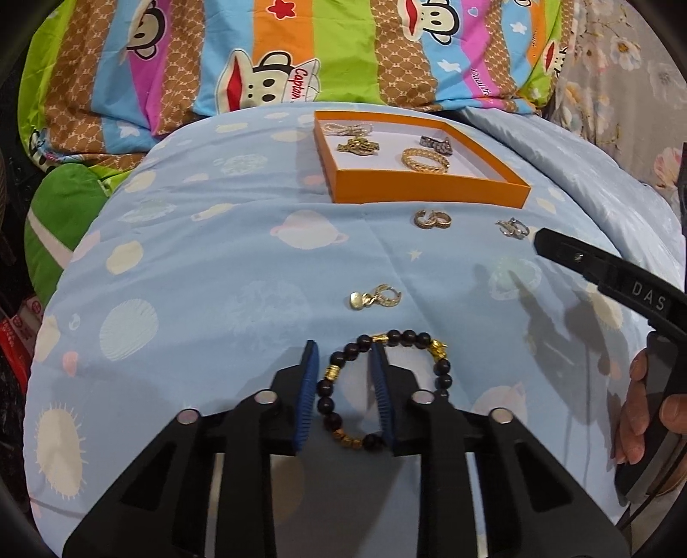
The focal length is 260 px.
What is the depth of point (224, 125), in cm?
34.0
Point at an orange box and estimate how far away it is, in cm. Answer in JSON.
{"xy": [430, 189], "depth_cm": 20.1}
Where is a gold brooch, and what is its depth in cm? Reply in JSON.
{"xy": [359, 145], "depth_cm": 27.5}
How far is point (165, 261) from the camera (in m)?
0.154
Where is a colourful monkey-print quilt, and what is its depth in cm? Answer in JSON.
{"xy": [279, 56], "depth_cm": 38.2}
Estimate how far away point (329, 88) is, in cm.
44.9
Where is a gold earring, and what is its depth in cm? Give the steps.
Location: (376, 297)
Opposite edges: (348, 299), (401, 294)
Size in the image = √((401 − 348)² + (299 − 294)²) = 53 px
Actual size ≈ 3.2 cm
Depth = focal length × actual size ÷ size in the image = 260 × 3.2 ÷ 53 = 15.7 cm
